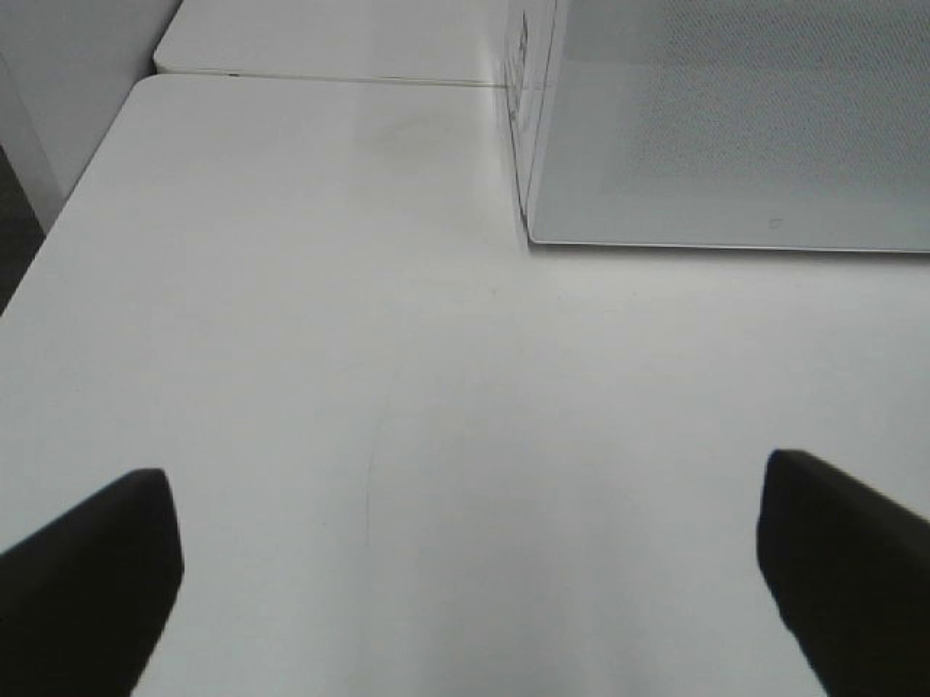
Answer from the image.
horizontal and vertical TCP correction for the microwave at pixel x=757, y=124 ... Right 0.191 meters, up 0.025 meters
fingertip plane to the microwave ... 0.364 meters
